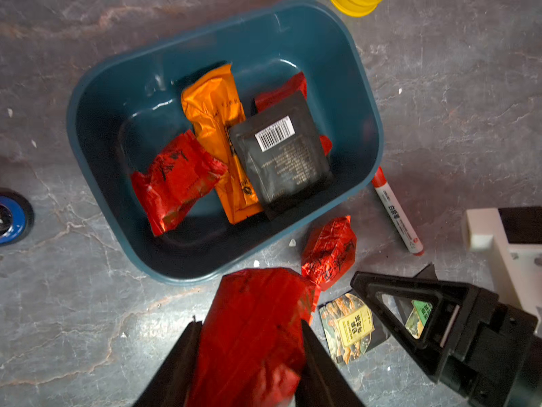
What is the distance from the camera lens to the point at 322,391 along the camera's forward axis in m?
0.06

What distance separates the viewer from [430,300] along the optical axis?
0.19 meters

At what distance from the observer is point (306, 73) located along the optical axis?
10.26 inches

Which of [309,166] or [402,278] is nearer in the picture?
[402,278]

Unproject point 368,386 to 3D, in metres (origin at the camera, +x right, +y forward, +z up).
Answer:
(0.124, 0.312, -0.222)

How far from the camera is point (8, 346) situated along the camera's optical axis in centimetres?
17.3

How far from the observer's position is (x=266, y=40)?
0.21m

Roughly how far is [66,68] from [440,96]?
1.488 ft

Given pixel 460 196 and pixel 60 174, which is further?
pixel 460 196

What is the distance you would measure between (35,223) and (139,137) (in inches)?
4.46

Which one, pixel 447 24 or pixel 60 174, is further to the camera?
pixel 447 24

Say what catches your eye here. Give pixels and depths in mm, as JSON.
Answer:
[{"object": "black sachet", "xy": [279, 159], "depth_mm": 215}, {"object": "orange packet", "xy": [214, 105], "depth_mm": 205}, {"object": "held red packet", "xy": [259, 296], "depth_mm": 85}, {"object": "marker pen", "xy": [396, 215], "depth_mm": 308}, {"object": "storage box", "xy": [275, 42], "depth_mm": 226}, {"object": "boxed red packet", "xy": [176, 182], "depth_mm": 182}]

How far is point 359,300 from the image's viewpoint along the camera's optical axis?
301 mm

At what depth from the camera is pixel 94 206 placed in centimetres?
19.5

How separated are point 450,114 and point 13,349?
0.56 meters

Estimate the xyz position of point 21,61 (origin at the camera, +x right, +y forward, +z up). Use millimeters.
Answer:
(-215, 173, 115)

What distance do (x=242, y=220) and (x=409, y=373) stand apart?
0.32m

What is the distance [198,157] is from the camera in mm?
202
